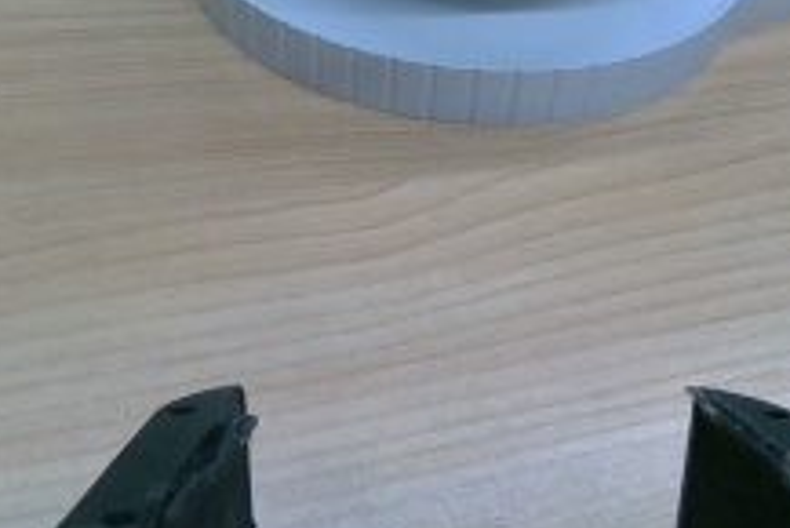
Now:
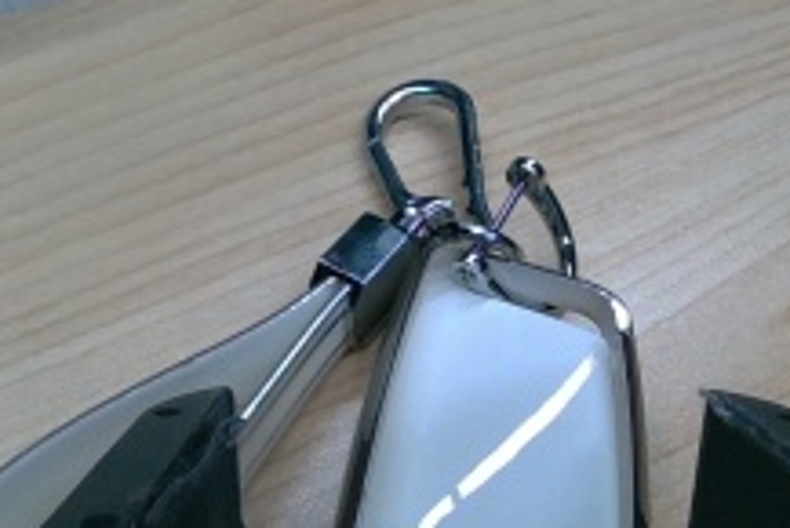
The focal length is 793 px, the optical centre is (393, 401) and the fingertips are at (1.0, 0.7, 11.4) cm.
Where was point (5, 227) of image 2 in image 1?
[568, 313]
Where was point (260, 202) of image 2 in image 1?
[781, 337]
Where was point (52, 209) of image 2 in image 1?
[605, 306]
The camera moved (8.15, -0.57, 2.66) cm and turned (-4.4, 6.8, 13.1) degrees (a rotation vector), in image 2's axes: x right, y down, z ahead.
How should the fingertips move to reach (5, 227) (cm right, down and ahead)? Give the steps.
In image 1: (568, 313)
Lens distortion: small
With the camera's turn undone = (568, 313) rotated by (4.4, -6.8, -13.1) degrees = (443, 226)
Parallax in x = 443 − 5 = 438 px
Pixels from centre = 443 − 393 = 50 px
Depth = (focal length × move right − pixels from centre × move ahead) ÷ parallax = (793 × 8.15 − 50 × 2.66) ÷ 438 = (6462.95 − 133) ÷ 438 = 6329.95 ÷ 438 = 14.5 cm
Right of the camera = (x − centre x) × depth ÷ focal length = (5 − 393) × 14.5 ÷ 793 = -7.1 cm
Down from the camera = (y − centre y) × depth ÷ focal length = (227 − 401) × 14.5 ÷ 793 = -3.2 cm
From the fingertips = (right, down, depth) − fingertips = (-7.1, -3.2, 14.5) − (1.0, 0.7, 11.4) = (-8.1, -3.9, 3.1) cm
Between the fingers? no
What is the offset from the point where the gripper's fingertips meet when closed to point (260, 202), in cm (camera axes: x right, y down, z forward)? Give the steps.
In image 1: (781, 337)
Lens distortion: small
With the camera's turn undone = (781, 337) rotated by (4.4, -6.8, -13.1) degrees = (645, 207)
Parallax in x = 645 − 260 = 385 px
Pixels from centre = 645 − 393 = 252 px
Depth = (focal length × move right − pixels from centre × move ahead) ÷ parallax = (793 × 8.15 − 252 × 2.66) ÷ 385 = (6462.95 − 670.32) ÷ 385 = 5792.63 ÷ 385 = 15.0 cm
Right of the camera = (x − centre x) × depth ÷ focal length = (260 − 393) × 15.0 ÷ 793 = -2.5 cm
Down from the camera = (y − centre y) × depth ÷ focal length = (202 − 401) × 15.0 ÷ 793 = -3.8 cm
From the fingertips = (right, down, depth) − fingertips = (-2.5, -3.8, 15.0) − (1.0, 0.7, 11.4) = (-3.5, -4.5, 3.6) cm
Between the fingers? no
